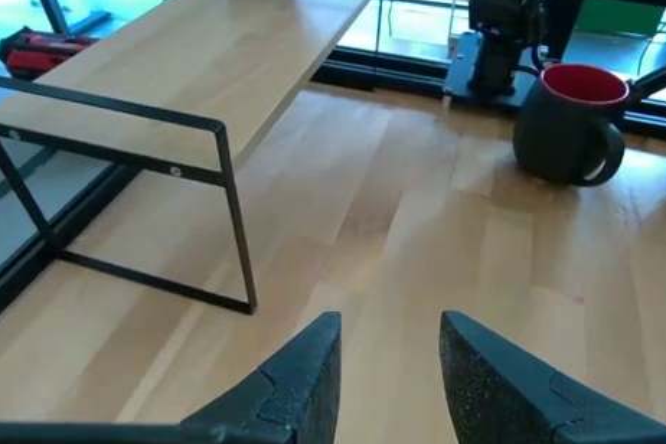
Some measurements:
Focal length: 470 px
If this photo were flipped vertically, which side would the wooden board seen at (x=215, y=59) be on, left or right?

Left.

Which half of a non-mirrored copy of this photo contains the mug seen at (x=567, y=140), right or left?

Right.

